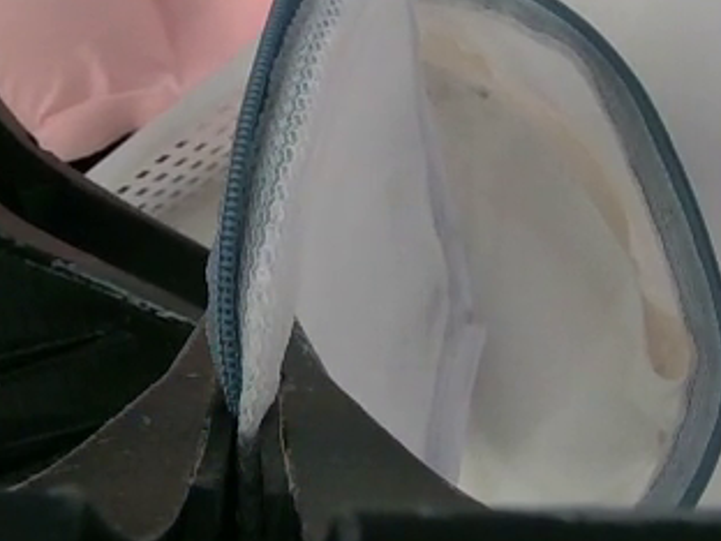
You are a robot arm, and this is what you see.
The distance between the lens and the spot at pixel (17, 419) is 19.9 cm.
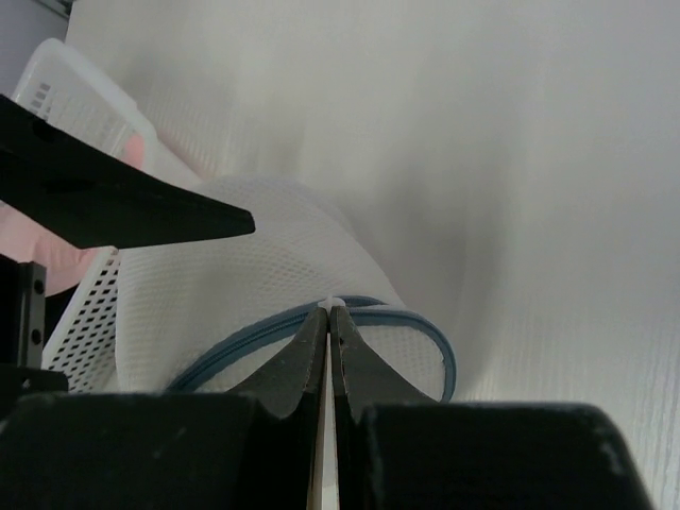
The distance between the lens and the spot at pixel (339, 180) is 34.7 cm.
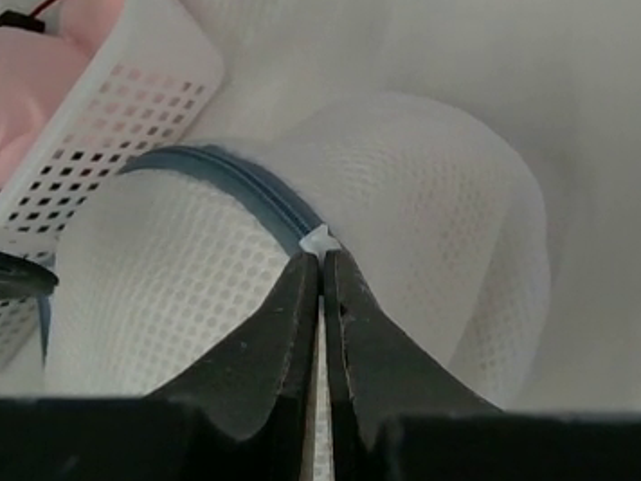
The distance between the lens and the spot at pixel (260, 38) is 39.5 cm.
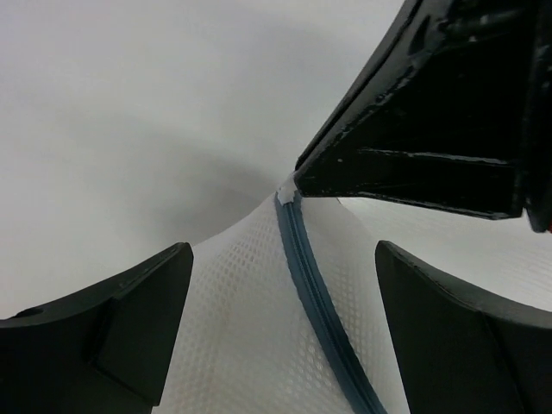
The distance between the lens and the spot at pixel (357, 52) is 33.3 cm.
